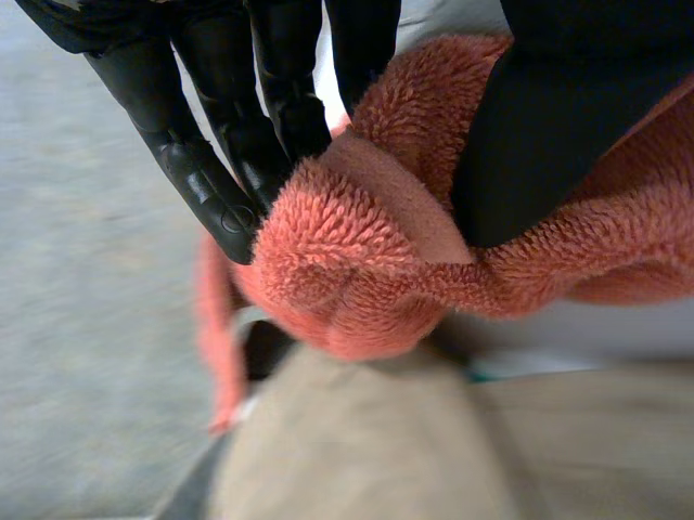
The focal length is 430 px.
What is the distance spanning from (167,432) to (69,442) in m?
0.088

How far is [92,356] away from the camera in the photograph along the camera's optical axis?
1.357 ft

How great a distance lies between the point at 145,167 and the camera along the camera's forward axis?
42.0 centimetres

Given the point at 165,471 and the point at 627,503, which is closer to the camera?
the point at 627,503

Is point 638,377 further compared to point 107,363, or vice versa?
point 107,363

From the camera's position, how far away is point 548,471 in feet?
0.354

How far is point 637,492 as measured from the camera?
0.312 ft

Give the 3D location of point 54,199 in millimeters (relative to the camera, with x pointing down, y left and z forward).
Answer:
(-59, 271, 390)

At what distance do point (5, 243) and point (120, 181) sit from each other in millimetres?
111

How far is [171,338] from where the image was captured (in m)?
0.443

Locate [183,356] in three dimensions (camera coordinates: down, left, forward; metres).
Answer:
(0.099, 0.174, 0.450)

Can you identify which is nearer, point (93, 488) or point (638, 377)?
point (638, 377)

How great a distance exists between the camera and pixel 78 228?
0.400 metres

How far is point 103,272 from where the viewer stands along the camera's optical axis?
1.351 ft

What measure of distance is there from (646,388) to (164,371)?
0.436 meters

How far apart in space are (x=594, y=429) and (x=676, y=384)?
0.88 inches

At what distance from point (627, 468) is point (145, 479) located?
477 mm

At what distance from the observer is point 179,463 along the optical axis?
0.455 meters

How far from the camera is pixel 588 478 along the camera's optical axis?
102 millimetres

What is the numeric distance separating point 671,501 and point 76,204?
46.0 centimetres

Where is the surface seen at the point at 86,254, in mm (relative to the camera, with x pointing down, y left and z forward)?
(-9, 251, 404)
